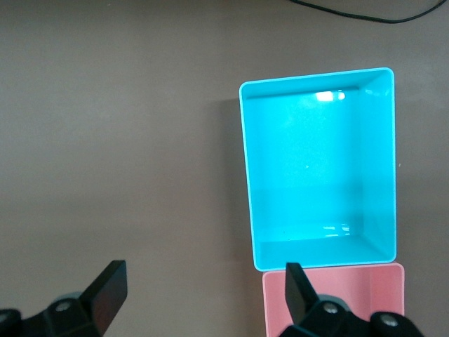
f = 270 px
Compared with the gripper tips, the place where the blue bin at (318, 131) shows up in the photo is higher.
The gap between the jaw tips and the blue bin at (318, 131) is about 44 centimetres.
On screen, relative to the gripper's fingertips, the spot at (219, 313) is lower.
